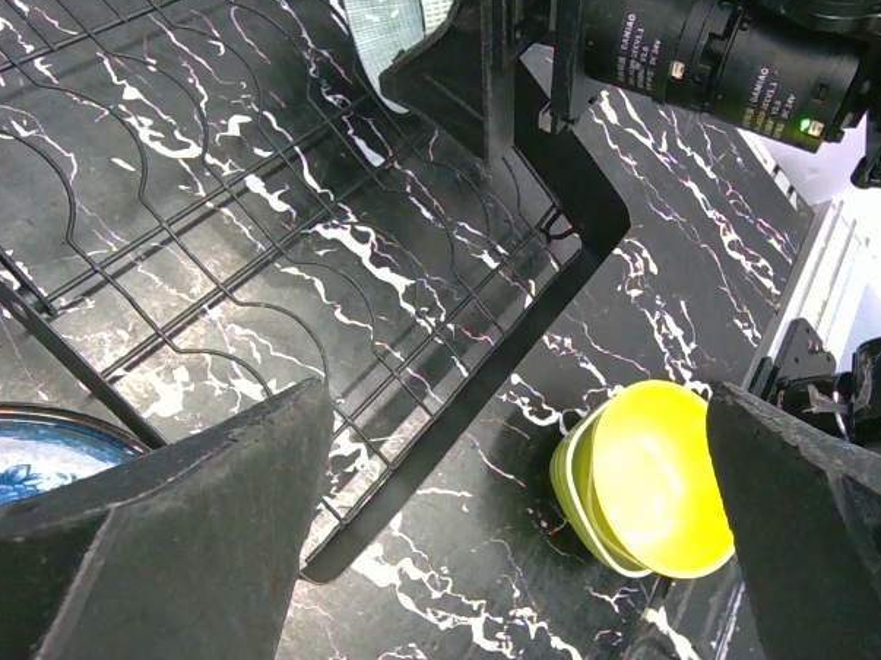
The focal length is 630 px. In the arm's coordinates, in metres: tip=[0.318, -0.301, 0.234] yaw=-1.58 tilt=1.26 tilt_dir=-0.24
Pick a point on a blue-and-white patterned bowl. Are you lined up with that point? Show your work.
Blue-and-white patterned bowl: pixel (3, 451)
Going straight down, the gripper lands at: (273, 458)
Error right in the picture ≈ -0.102 m
Error up in the picture ≈ -0.009 m
Picture right, in the arm's axes = (cos(yaw), sin(yaw)) = (cos(-1.58), sin(-1.58)) = (-0.009, -1.000)
Picture up, in the arm's axes = (-sin(yaw), cos(yaw)) = (1.000, -0.009)
Move = error right × picture right + error up × picture up = -0.102 × (-0.009, -1.000) + (-0.009) × (1.000, -0.009) = (-0.008, 0.102) m
Goal = tip + move = (0.318, -0.301) + (-0.008, 0.102) = (0.310, -0.199) m
Distance to move = √((-0.008)² + 0.102²) = 0.102 m
Lined up (within 0.02 m)? 0.102 ≥ 0.02, so no
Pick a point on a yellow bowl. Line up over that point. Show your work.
Yellow bowl: pixel (653, 476)
Going straight down, the gripper lands at: (273, 458)
Error right in the picture ≈ 0.230 m
Error up in the picture ≈ -0.002 m
Picture right, in the arm's axes = (cos(yaw), sin(yaw)) = (cos(-1.58), sin(-1.58)) = (-0.009, -1.000)
Picture up, in the arm's axes = (-sin(yaw), cos(yaw)) = (1.000, -0.009)
Move = error right × picture right + error up × picture up = 0.230 × (-0.009, -1.000) + (-0.002) × (1.000, -0.009) = (-0.004, -0.230) m
Goal = tip + move = (0.318, -0.301) + (-0.004, -0.230) = (0.314, -0.531) m
Distance to move = √((-0.004)² + (-0.230)²) = 0.230 m
Lined up to begin with (within 0.02 m)? 0.230 ≥ 0.02, so no
